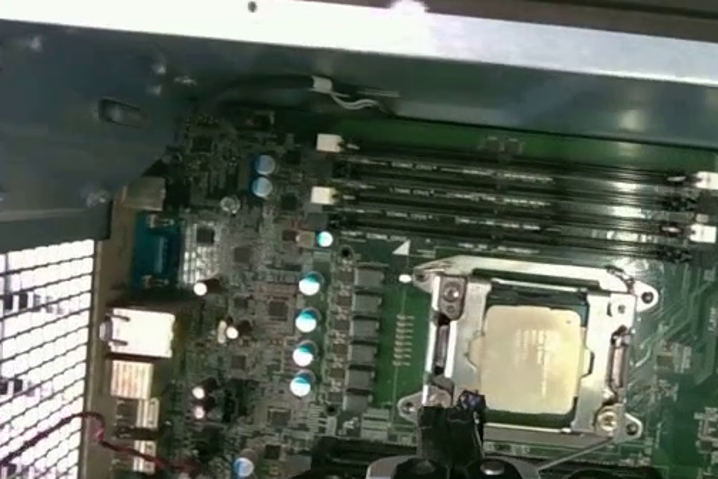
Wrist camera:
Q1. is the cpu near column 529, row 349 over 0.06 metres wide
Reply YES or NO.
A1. NO

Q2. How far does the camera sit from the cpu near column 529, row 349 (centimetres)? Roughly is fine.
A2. 23

